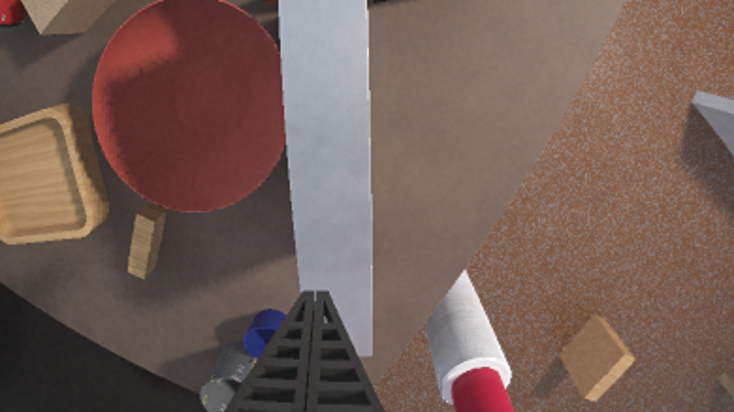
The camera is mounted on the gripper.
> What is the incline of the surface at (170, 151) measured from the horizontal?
44°
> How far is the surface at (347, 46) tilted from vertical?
90°
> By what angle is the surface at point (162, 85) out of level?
37°
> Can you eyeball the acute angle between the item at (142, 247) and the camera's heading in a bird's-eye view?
29°
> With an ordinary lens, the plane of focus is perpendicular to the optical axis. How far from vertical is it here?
68°
